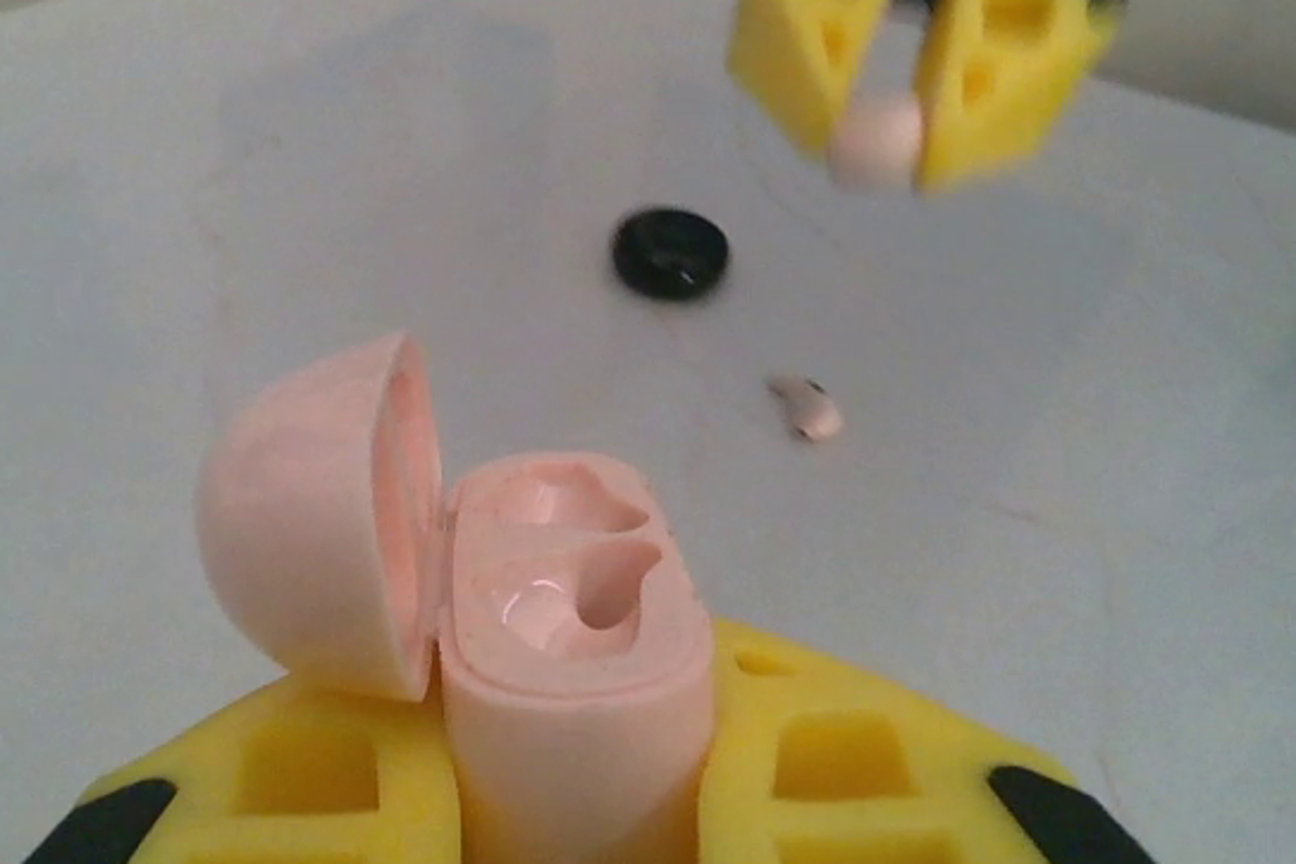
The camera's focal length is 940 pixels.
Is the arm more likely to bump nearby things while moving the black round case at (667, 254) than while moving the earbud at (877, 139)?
Yes
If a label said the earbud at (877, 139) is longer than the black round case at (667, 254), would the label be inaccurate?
Yes
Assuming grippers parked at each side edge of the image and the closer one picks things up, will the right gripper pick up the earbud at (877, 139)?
Yes
